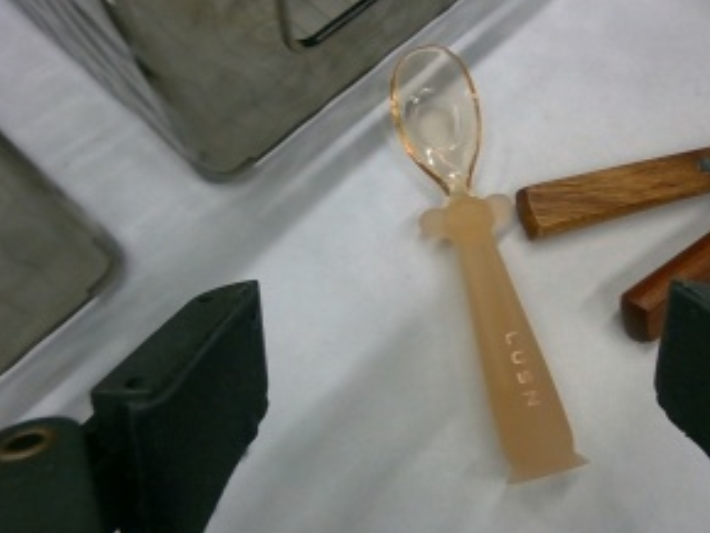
depth diff the point at 445,443 - the point at 160,20 (centimetres)	2.9
further back: the point at 667,25 or the translucent peach plastic spoon @ 487,300	point at 667,25
the point at 703,455 camera depth (centimetres)	13.6
depth to the point at 509,509 (centimetres)	13.3
